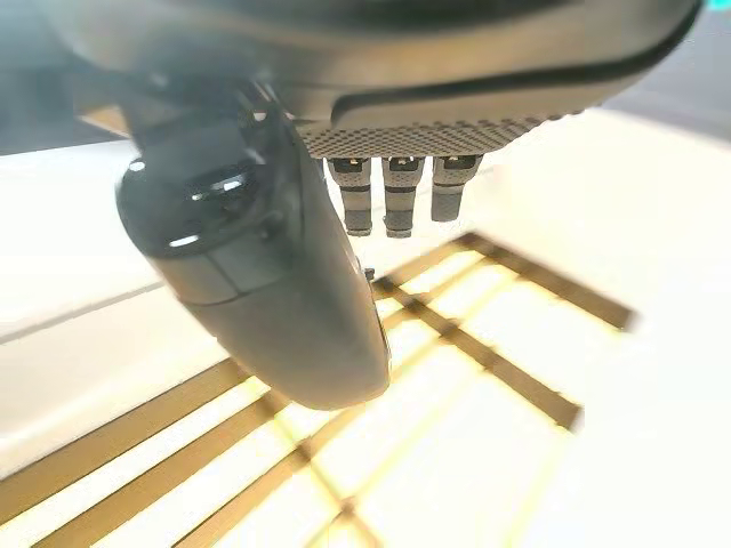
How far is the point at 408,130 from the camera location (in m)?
0.069

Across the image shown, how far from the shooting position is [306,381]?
76 mm

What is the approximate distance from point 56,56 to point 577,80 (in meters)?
0.070

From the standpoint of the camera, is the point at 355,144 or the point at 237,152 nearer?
the point at 237,152

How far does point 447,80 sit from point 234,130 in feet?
0.108

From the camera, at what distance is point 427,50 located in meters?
0.048

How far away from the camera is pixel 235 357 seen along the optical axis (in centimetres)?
7.2

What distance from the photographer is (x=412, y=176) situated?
14.1 centimetres

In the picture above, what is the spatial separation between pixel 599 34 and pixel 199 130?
0.182ft

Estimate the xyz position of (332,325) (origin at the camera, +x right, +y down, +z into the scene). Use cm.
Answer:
(-0.6, 0.8, 7.0)

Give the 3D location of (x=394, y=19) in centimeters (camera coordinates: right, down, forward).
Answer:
(0.4, -3.4, 4.4)

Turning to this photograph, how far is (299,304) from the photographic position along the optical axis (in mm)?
62

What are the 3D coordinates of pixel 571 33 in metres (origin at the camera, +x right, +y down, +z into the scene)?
(0.027, -0.033, 0.045)

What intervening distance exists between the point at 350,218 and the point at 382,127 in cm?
9.1

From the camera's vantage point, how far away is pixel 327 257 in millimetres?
62

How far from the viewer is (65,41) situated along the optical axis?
0.039 m

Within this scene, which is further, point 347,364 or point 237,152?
point 347,364

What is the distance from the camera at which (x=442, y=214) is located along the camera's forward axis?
16.9 centimetres

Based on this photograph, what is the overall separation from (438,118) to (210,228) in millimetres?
45

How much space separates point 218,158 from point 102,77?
0.051 feet
